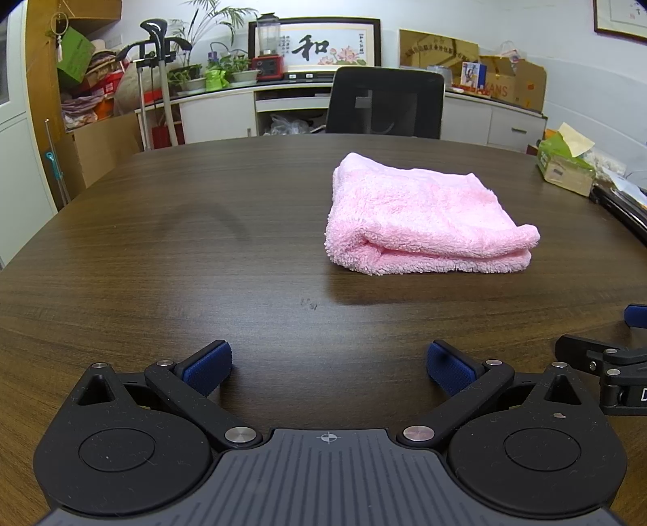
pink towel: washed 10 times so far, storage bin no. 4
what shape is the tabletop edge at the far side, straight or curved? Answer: The far edge of the tabletop is curved.
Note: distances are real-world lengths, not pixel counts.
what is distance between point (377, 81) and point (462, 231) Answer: 40.1 in
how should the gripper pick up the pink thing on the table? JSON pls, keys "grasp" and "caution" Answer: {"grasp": "pinch through the folded layers from one side and lift slowly", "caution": "it is soft and may unfold if only the top layer is caught"}
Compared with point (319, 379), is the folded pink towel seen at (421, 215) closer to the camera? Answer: No
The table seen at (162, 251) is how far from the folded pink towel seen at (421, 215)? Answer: 8.4 in
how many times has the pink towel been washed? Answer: The pink towel has been washed 10 times.
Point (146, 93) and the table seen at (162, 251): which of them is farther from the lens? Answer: Point (146, 93)
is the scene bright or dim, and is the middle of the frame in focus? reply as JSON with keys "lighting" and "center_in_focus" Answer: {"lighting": "bright", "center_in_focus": true}
